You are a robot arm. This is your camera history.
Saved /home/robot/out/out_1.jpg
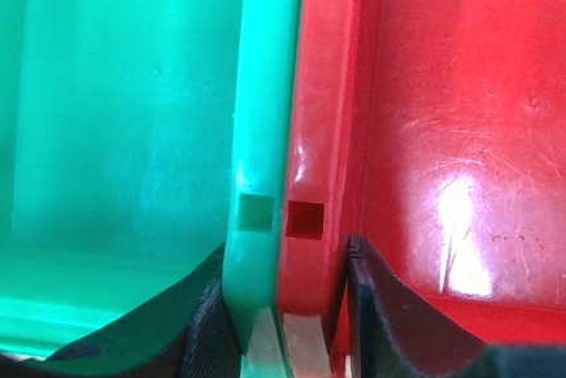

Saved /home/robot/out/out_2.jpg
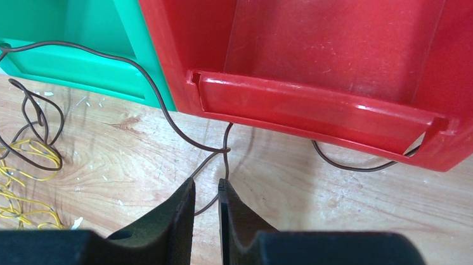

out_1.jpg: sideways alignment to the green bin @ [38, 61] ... 9.2 cm left
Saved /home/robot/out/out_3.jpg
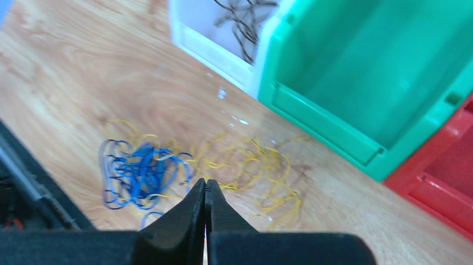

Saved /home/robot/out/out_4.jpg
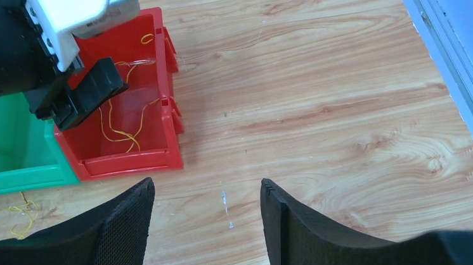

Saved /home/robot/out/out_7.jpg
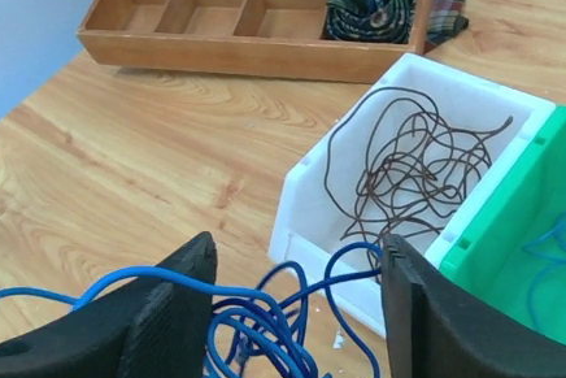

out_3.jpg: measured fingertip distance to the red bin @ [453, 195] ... 15.6 cm
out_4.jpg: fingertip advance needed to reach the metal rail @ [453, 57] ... 24.5 cm
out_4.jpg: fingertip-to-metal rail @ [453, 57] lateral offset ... 31.6 cm right
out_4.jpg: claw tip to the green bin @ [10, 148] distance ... 33.7 cm
